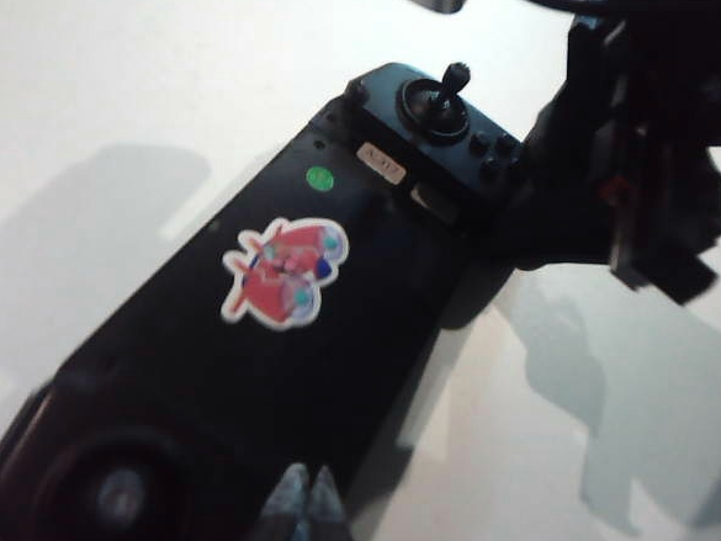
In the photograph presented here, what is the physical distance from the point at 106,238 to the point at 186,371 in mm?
69

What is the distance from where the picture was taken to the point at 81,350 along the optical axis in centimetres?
14.5

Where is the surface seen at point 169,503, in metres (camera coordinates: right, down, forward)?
(-0.043, 0.053, 0.127)

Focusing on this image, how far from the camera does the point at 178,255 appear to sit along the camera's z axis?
0.167m

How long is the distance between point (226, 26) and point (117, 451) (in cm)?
19.9

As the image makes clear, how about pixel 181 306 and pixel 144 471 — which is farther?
pixel 181 306

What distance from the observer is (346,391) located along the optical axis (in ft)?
0.540

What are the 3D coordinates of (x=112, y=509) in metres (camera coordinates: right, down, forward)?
(-0.054, 0.052, 0.122)

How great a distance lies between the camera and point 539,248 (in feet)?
0.660

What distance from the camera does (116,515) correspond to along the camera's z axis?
4.80 inches

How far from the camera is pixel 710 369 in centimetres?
27.5

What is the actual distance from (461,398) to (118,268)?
0.436ft

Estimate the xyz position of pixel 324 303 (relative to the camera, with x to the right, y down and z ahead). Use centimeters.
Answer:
(-1.1, 1.0, 17.5)

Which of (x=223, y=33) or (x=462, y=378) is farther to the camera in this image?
(x=223, y=33)

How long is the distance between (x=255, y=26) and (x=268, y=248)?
0.454 feet

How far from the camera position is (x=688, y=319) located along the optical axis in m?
0.285

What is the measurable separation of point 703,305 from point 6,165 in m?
0.322

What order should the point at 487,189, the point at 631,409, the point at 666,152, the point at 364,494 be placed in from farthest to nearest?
1. the point at 631,409
2. the point at 487,189
3. the point at 364,494
4. the point at 666,152

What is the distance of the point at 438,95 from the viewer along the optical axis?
21.7cm

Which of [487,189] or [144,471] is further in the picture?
[487,189]

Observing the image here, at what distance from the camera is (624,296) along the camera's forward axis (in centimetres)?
27.5

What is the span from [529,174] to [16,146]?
0.589ft

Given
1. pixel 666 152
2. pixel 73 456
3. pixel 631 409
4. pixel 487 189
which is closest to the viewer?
pixel 73 456
